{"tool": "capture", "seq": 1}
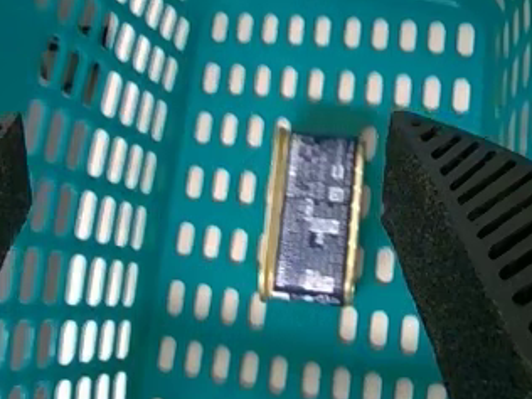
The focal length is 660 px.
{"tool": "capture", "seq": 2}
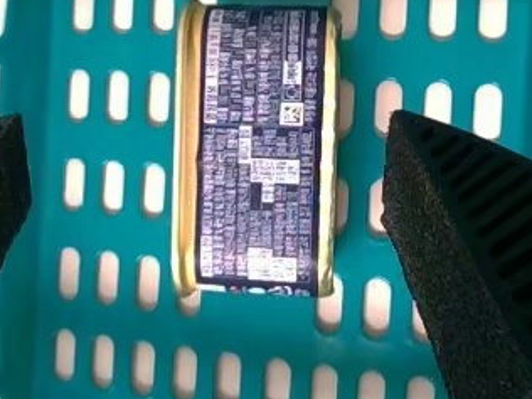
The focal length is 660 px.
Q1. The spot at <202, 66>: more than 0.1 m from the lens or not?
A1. yes

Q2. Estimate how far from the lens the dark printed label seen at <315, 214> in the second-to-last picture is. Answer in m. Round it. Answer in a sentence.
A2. The camera is 0.36 m from the dark printed label seen at <315, 214> in the second-to-last picture.

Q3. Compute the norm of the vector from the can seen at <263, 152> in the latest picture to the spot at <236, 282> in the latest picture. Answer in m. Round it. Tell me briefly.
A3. 0.04 m

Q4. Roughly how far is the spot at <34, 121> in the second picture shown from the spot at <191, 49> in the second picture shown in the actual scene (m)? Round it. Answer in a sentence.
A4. It's about 0.09 m.

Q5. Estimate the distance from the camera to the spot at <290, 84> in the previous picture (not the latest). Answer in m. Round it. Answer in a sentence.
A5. I'd estimate 0.43 m.

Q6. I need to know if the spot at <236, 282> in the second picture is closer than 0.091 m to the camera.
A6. no

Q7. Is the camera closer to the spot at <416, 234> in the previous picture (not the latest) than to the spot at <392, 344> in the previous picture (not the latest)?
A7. yes

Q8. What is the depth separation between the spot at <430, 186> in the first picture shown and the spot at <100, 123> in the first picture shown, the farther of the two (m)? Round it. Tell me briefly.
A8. Around 0.24 m deeper.

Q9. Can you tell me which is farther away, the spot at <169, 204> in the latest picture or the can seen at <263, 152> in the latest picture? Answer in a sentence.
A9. The spot at <169, 204> in the latest picture is farther.

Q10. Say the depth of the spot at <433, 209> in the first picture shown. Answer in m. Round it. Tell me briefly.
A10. Looks like 0.11 m.

